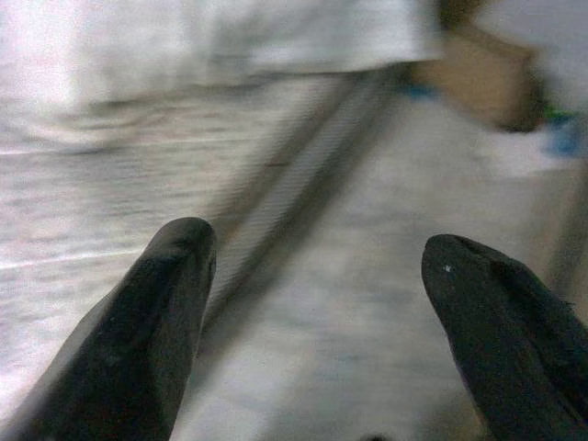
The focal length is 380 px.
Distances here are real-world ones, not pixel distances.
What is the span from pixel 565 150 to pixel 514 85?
0.741ft

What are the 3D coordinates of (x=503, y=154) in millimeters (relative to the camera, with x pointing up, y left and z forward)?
(165, -507, 912)

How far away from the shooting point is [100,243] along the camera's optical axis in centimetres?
30.2

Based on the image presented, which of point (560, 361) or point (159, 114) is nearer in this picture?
point (560, 361)

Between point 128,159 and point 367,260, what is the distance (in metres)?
0.58

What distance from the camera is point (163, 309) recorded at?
63 millimetres

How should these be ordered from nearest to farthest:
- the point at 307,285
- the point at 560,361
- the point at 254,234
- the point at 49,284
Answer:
the point at 560,361
the point at 49,284
the point at 254,234
the point at 307,285

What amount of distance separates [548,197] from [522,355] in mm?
1006

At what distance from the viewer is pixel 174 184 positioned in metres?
0.33

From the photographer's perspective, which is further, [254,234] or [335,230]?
[335,230]

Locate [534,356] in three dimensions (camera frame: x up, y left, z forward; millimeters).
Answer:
(-22, -39, 61)

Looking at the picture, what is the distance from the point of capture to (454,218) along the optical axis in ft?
2.77

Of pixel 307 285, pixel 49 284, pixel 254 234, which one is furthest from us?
pixel 307 285

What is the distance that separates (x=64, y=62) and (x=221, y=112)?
13.4 centimetres

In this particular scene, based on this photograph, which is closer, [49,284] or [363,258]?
[49,284]

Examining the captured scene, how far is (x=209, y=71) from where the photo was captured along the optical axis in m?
0.29

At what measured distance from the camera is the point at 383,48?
1.113 ft

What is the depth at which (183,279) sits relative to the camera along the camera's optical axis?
73mm

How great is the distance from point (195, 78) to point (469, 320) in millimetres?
272

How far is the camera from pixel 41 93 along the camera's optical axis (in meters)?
0.28

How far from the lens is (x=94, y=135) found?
297 mm

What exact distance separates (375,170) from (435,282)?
0.78 metres

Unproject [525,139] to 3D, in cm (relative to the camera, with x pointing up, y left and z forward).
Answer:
(20.9, -57.4, 93.7)
